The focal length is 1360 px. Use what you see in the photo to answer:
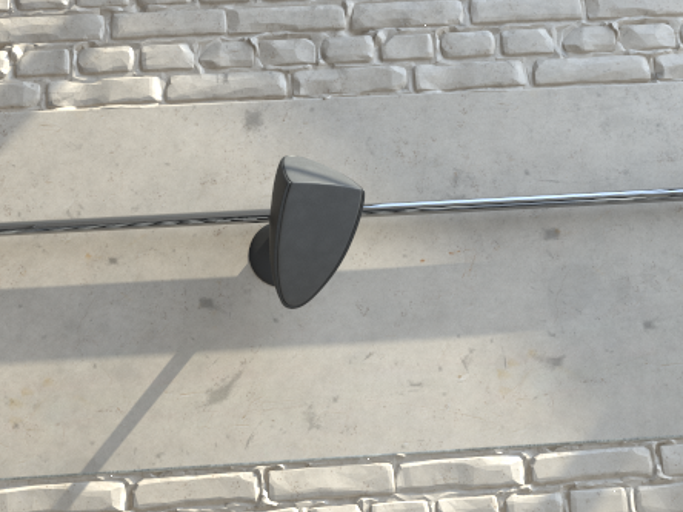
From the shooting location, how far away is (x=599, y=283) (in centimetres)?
291

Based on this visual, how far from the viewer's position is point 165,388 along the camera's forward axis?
111 inches

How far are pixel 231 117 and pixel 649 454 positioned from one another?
1.13 metres

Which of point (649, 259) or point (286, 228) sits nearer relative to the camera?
point (286, 228)

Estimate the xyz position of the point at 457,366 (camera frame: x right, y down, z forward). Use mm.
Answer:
(241, 229, 2852)

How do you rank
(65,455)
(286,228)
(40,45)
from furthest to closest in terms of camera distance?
(40,45)
(65,455)
(286,228)

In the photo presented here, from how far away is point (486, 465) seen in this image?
2.81 meters

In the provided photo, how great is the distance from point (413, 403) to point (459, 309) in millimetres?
221

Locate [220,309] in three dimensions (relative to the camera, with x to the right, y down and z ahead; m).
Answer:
(-0.25, 0.11, 2.86)

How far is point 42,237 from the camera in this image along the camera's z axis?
2879mm

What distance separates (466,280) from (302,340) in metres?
0.37

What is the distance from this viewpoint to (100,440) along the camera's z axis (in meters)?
2.79

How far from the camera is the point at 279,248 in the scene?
2618 mm

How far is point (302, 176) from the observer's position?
8.55 ft

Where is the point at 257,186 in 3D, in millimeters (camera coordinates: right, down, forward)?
(-180, -149, 2925)

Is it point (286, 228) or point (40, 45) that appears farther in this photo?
point (40, 45)

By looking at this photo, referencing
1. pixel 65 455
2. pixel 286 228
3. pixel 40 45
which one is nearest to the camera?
pixel 286 228

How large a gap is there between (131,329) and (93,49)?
63cm

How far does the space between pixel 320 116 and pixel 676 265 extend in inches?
32.7

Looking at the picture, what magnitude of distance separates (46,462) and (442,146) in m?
1.06

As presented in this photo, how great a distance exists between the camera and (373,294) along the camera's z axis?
2.88 metres

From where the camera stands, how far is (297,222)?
8.55ft
